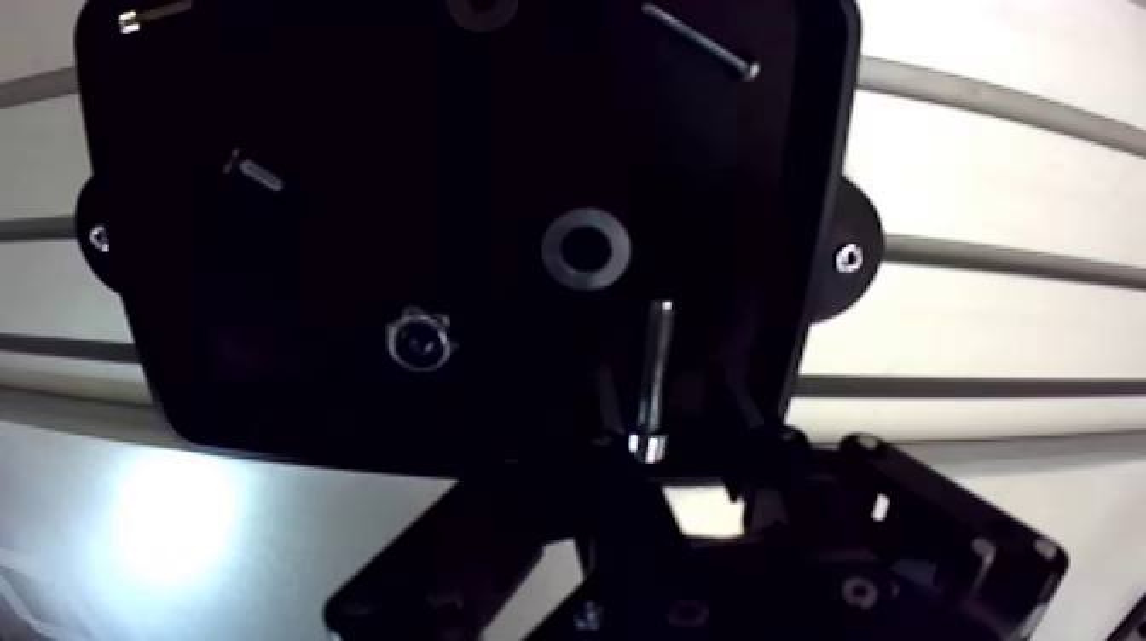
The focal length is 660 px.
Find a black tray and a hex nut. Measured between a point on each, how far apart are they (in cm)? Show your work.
Black tray: pixel (341, 205), depth ≈ 16.4 cm
Hex nut: pixel (420, 338), depth ≈ 17.9 cm
Gap in the image plane ≈ 4.0 cm
Depth gap = 17.9 - 16.4 = 1.5 cm
Straight-line distance = sqrt(gap in the image plane^2 + depth gap^2) = sqrt(4.0^2 + 1.5^2) = 4.3 cm
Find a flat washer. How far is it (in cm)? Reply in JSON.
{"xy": [585, 248], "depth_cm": 17.0}
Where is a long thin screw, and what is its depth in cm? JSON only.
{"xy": [700, 38], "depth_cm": 14.1}
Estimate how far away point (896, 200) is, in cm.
16.6
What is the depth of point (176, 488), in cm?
22.1
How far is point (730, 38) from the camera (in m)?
0.142
